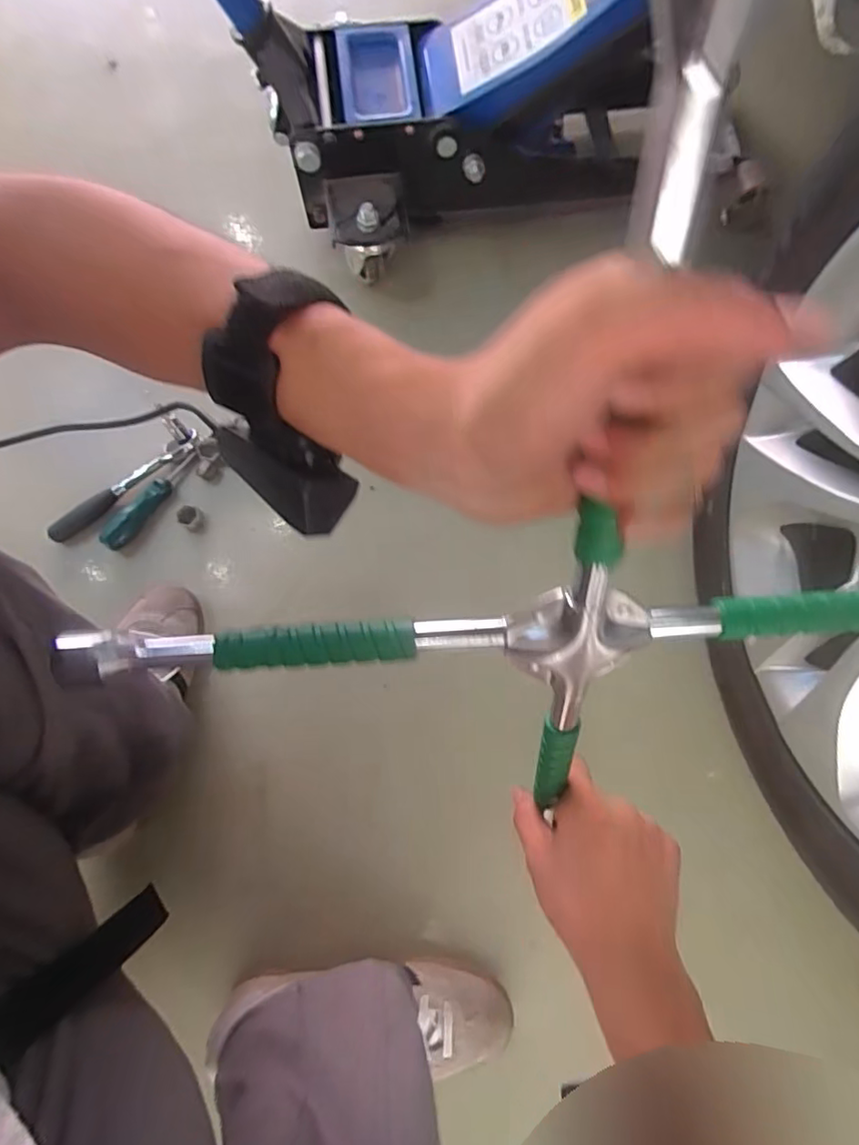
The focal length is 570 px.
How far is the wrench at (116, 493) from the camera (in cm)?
65.5
